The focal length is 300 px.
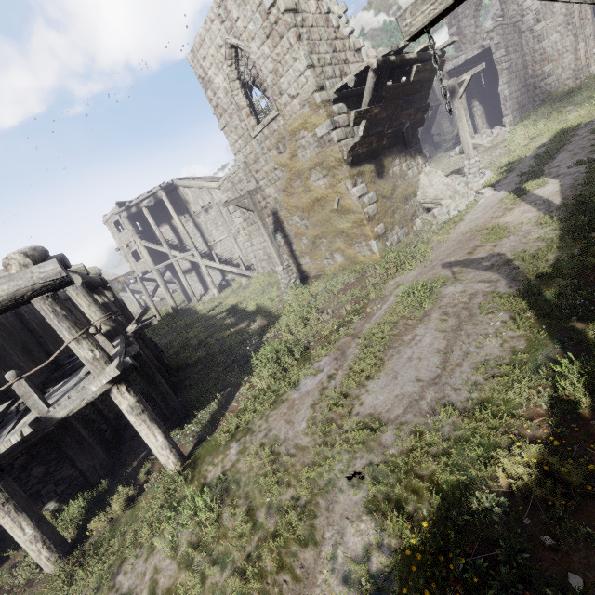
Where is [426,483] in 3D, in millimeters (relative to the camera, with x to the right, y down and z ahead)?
(1589, 2301, 3672)

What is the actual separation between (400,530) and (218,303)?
20.6m

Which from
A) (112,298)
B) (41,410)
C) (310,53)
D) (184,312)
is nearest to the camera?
(41,410)

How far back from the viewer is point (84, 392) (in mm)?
5656

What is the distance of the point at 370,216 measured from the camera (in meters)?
11.6

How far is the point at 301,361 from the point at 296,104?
929 cm

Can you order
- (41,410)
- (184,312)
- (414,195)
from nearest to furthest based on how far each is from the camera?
(41,410) → (414,195) → (184,312)

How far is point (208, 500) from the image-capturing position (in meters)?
4.96

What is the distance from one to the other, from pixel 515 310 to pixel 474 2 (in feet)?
102

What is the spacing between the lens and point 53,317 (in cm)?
561

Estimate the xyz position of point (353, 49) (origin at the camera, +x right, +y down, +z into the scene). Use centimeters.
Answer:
(216, -953, 1145)

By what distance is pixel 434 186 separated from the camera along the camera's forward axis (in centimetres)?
1384

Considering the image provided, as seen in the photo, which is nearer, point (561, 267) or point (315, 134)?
point (561, 267)

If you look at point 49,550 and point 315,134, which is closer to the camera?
point 49,550

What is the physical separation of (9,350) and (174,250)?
19.7 meters

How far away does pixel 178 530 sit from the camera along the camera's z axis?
4.70 m

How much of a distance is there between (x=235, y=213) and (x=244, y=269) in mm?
6158

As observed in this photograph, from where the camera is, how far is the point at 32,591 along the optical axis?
17.7 feet

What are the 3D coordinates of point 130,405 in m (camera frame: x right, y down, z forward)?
(-3.37, 2.19, 6.01)

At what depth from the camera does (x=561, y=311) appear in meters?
5.15

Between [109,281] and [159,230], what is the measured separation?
1139cm

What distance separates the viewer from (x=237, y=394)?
8.61 m

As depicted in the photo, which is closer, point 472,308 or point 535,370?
point 535,370
